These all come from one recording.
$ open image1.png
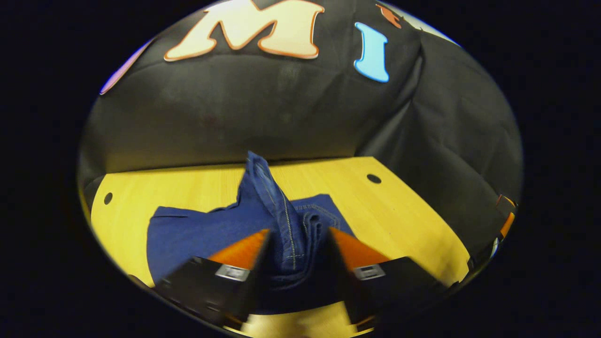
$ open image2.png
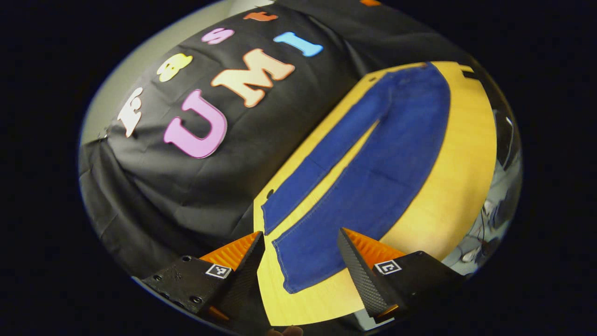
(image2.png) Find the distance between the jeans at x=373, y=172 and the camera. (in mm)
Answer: 278 millimetres.
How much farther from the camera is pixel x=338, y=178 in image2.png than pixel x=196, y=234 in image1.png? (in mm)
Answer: 185 millimetres.
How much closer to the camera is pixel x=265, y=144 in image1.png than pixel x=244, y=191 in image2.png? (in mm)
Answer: 310 millimetres.
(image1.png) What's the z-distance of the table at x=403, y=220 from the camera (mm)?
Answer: 284 millimetres.
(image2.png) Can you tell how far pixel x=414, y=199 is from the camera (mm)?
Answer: 171 millimetres.
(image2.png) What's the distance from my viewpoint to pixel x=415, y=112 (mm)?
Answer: 258 millimetres.
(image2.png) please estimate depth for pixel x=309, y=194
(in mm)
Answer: 414 millimetres.
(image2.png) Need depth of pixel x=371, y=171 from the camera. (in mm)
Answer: 281 millimetres.
